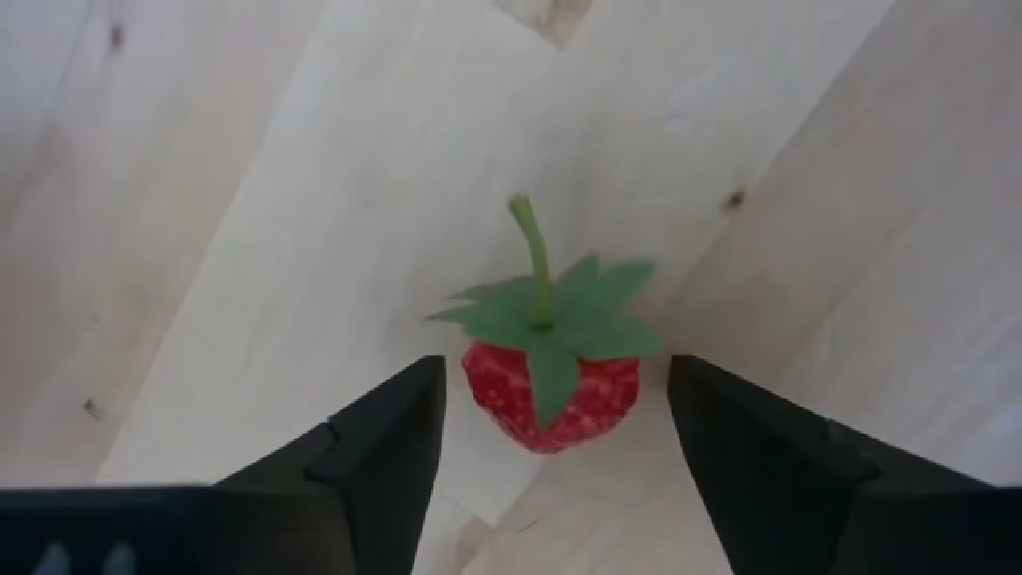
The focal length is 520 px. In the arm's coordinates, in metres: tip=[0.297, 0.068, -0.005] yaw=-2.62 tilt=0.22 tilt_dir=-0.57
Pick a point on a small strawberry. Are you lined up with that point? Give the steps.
Small strawberry: pixel (550, 376)
Spot straight below the gripper: (562, 382)
Offset right in the image ~ -0.002 m
Offset up in the image ~ 0.005 m
Image right, in the arm's axes = (cos(yaw), sin(yaw)) = (cos(-2.62), sin(-2.62)) = (-0.867, -0.498)
Image up, in the arm's axes = (-sin(yaw), cos(yaw)) = (0.498, -0.867)
Move = offset right * image right + offset up * image up = -0.002 * (-0.867, -0.498) + 0.005 * (0.498, -0.867) = (0.004, -0.003) m
New position = tip + move = (0.297, 0.068) + (0.004, -0.003) = (0.301, 0.065) m
Distance to move = sqrt(0.004**2 + (-0.003)**2) = 0.005 m
Lined up (within 0.02 m)? 0.005 < 0.02, so yes
